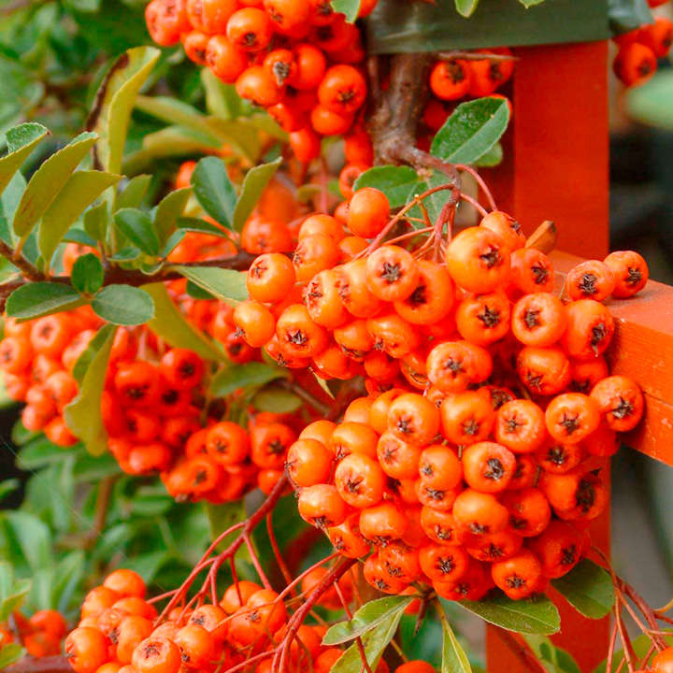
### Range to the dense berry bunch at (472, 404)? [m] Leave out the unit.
0.186

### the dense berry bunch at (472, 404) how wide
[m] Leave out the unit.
0.058

